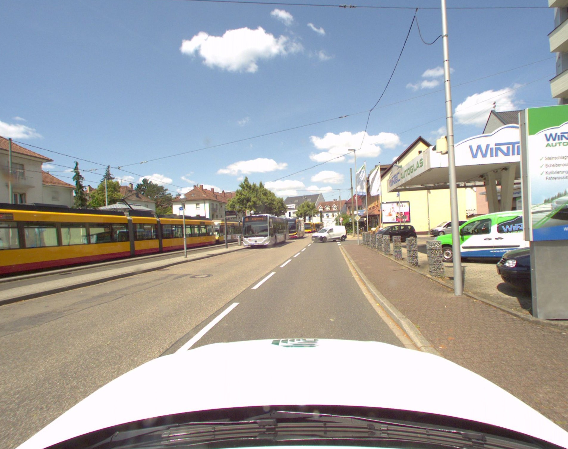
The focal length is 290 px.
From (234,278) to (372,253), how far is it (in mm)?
9154

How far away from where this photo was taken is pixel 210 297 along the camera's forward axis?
660cm

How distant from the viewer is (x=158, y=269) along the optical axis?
1301 cm

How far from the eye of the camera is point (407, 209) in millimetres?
38206

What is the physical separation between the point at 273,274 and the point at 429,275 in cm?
481

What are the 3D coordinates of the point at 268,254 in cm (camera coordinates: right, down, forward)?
(-95, 190, 1839)

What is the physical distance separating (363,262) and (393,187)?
7.03 m

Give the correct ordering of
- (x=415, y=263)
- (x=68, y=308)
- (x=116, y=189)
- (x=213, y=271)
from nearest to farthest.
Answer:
(x=68, y=308), (x=415, y=263), (x=213, y=271), (x=116, y=189)

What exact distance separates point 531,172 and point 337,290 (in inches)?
172

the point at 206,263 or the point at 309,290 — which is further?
the point at 206,263

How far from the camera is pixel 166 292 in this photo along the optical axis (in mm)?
7397

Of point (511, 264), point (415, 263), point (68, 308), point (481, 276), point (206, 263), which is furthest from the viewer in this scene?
point (206, 263)

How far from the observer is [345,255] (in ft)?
54.5

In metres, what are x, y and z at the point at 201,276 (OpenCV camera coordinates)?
(-2.85, 1.77, 10.00)

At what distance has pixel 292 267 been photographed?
11.6m

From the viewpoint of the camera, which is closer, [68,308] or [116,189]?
[68,308]

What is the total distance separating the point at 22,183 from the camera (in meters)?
30.0

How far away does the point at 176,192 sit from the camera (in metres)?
25.2

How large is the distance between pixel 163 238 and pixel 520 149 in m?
23.9

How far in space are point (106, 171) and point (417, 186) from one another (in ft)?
243

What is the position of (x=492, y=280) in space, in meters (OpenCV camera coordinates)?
(5.06, 1.35, 6.81)

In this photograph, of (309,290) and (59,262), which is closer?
(309,290)

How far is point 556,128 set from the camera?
13.3ft
